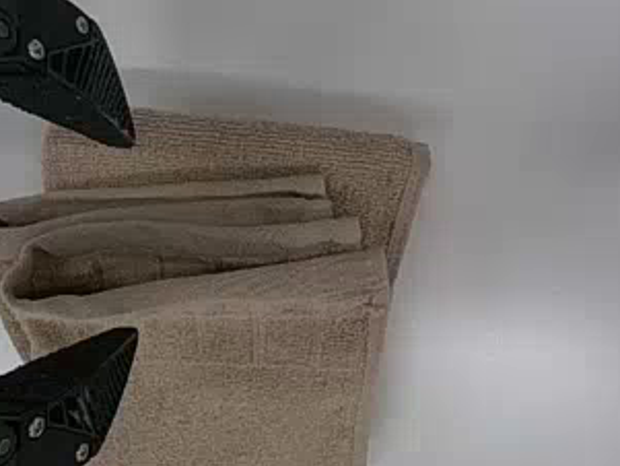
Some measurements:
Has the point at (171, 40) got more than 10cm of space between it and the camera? yes
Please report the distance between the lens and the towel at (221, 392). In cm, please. around 23.8cm
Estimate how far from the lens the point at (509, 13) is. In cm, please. around 19.4cm
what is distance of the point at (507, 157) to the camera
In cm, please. around 22.1cm
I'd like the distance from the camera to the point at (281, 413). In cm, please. around 24.4cm
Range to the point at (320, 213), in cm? around 20.8cm
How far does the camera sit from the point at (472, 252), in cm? around 24.2cm
